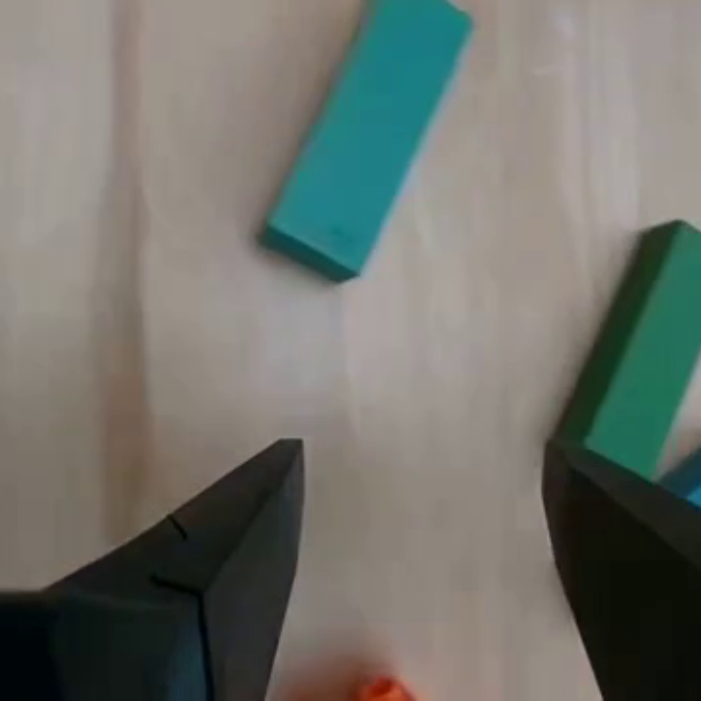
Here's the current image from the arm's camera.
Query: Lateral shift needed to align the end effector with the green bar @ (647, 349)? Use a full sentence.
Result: In the left-right direction, the green bar @ (647, 349) is displaced from the claw by 2.6 in right.
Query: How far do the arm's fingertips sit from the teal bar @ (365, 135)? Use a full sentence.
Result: The teal bar @ (365, 135) lies roughly 3.1 in from the fingertips.
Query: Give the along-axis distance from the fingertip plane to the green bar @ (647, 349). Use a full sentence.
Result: The gripper's remaining advance to be level with the green bar @ (647, 349) is 2.5 in.
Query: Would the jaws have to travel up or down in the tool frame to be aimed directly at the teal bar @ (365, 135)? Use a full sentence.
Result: In gripper coordinates, pointing straight at the teal bar @ (365, 135) requires the gripper to move up.
